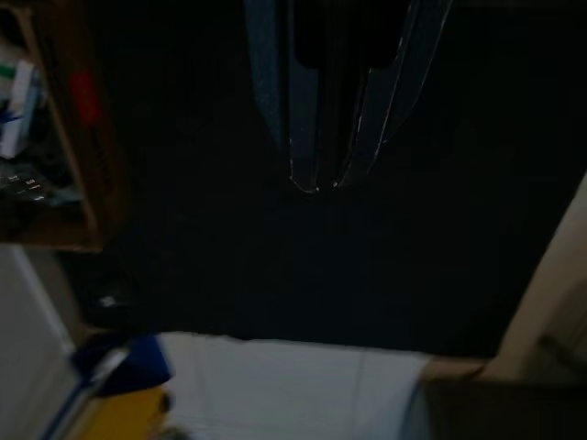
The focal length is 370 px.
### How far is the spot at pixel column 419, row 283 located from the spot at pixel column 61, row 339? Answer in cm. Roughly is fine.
They're about 97 cm apart.

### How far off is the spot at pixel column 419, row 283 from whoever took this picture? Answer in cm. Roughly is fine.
84 cm.

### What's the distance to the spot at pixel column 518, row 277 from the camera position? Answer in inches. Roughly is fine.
That's 33 in.

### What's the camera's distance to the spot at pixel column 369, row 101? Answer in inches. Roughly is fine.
Looks like 3 in.

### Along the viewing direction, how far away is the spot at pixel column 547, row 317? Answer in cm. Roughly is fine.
It's 89 cm away.

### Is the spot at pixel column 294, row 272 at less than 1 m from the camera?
Yes

